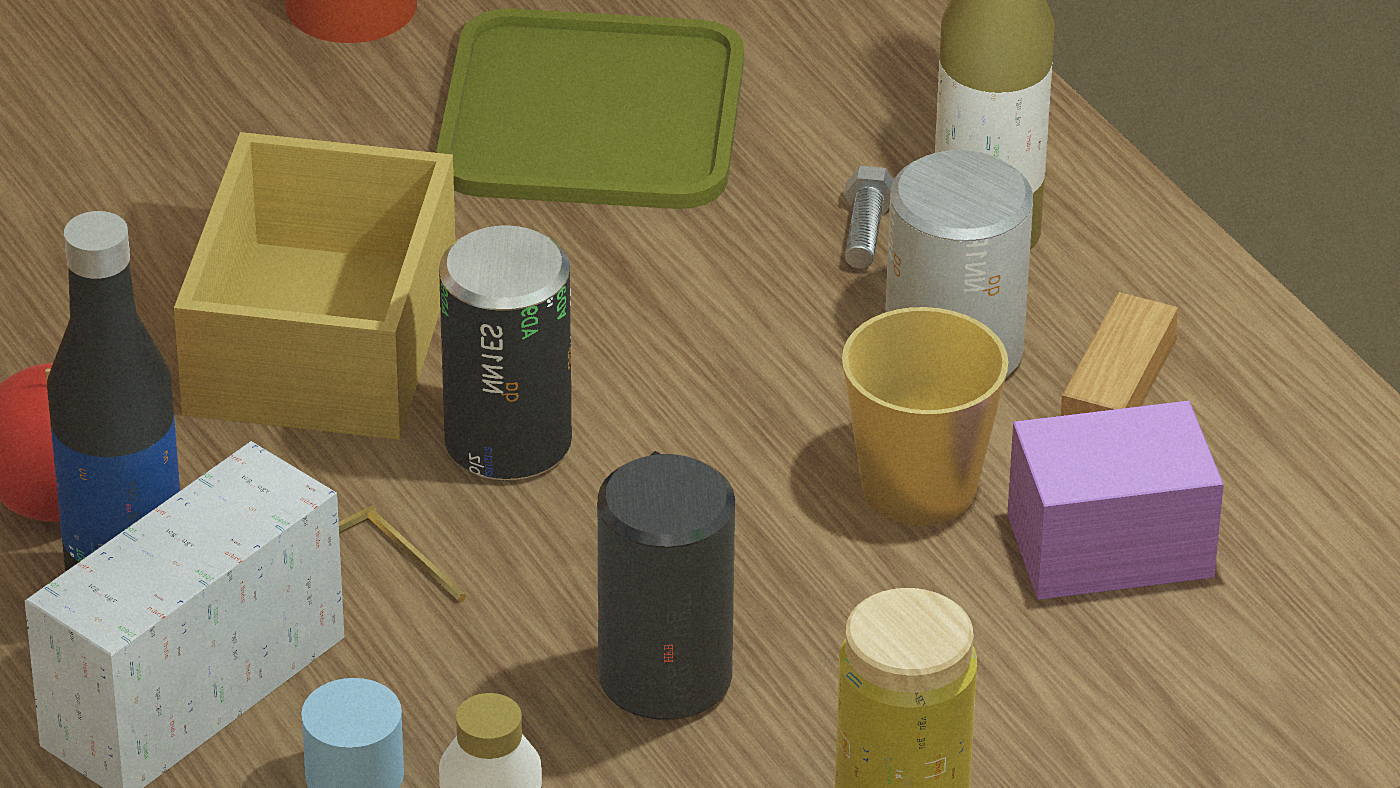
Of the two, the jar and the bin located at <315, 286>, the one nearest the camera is the jar.
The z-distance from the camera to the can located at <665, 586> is 2.4 m.
